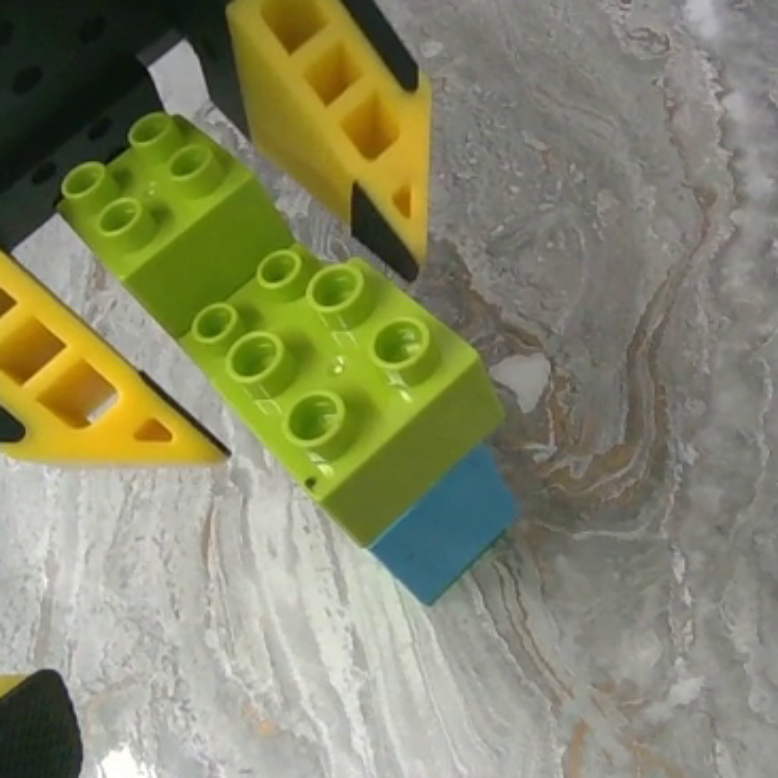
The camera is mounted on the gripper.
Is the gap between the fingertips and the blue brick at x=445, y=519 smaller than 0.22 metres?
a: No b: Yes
b
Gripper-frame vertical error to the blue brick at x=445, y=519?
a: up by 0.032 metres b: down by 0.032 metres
b
